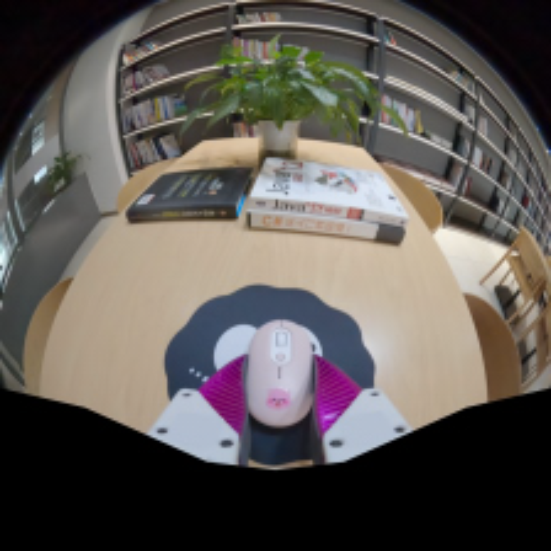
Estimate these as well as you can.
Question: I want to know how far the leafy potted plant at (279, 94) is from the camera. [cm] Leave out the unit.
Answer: 29

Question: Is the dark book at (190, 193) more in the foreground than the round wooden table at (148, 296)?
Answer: nope

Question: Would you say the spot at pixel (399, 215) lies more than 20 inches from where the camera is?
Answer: nope

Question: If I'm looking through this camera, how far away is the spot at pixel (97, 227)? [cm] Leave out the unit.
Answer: 178

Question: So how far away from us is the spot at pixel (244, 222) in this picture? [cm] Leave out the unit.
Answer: 36

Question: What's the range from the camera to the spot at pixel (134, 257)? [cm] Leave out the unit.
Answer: 30

